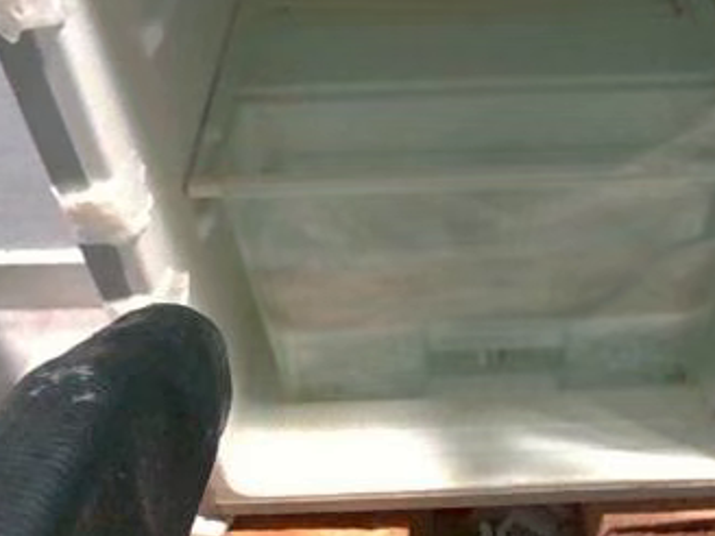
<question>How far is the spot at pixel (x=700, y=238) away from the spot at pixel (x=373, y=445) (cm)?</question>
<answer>About 28.6cm, straight-line.</answer>
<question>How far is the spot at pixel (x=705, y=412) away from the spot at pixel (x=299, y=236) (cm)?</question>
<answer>About 34.6cm, straight-line.</answer>
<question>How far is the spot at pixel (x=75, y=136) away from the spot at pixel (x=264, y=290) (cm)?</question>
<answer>About 21.7cm, straight-line.</answer>
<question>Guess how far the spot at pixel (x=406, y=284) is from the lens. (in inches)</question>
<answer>It's 24.4in away.</answer>
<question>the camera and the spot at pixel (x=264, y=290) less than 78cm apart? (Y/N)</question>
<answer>Y</answer>
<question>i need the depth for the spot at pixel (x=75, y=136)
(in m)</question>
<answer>That's 0.432m.</answer>
